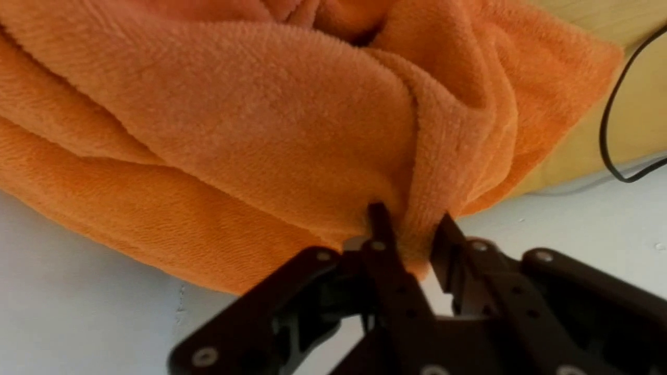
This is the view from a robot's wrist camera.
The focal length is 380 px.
Q1. Quick one: point column 46, row 60 or point column 377, row 147, which is farther out from the camera?
A1. Point column 377, row 147

Q2. Depth estimate for point column 261, row 100, please. (in inches)
A2. Roughly 5 in

Q3. how far apart point column 377, row 147 and point column 24, row 142
(in inches)
A3. Roughly 5 in

Q4. Between point column 369, row 83 and point column 391, row 224, how far is it? (in inches)
A4. Roughly 2 in

